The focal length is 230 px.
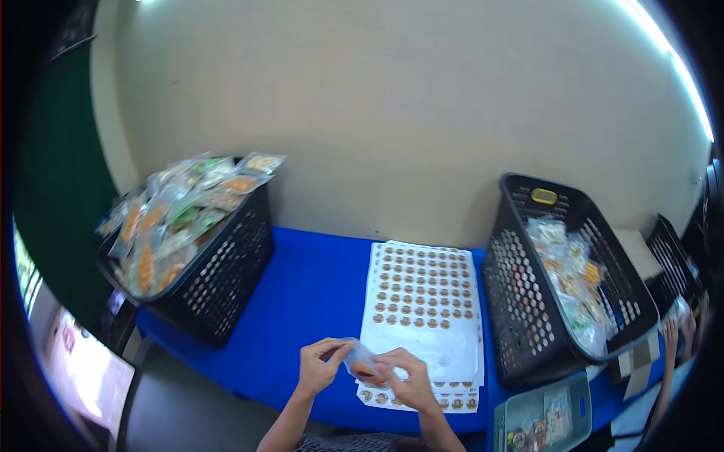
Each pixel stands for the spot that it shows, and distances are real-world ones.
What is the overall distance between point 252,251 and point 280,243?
225mm

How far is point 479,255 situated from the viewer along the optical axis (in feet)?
2.571

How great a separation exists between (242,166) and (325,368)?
585 mm

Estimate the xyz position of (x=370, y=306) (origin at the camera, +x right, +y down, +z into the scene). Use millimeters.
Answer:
(8, 255, 643)

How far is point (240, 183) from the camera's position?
20.57 inches

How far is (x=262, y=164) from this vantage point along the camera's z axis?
0.592 meters

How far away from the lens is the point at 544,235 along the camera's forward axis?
0.609 m

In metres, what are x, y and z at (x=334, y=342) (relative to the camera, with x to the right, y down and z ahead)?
(-0.049, 0.181, 0.301)

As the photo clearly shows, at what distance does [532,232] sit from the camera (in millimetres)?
620

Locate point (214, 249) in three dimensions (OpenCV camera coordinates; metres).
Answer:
(-0.323, 0.065, 0.406)

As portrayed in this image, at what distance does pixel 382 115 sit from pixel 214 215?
55.5cm

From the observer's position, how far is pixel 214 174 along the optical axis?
1.804 ft

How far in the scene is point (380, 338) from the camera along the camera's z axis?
559mm

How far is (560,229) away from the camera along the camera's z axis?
588mm

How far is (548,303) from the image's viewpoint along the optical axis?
0.944 ft

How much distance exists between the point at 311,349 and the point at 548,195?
0.767m
